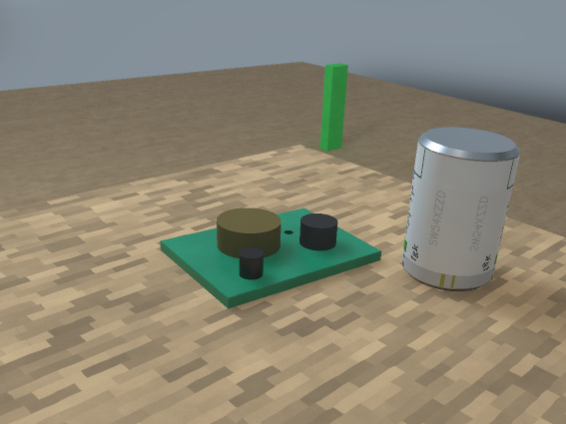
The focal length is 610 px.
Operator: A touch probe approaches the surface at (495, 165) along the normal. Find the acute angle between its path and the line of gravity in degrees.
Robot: 88 deg
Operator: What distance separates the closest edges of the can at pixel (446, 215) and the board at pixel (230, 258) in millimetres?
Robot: 17mm
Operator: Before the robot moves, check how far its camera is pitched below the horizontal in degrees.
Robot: 23 deg
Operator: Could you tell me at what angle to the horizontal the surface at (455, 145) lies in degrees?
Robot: 2 deg
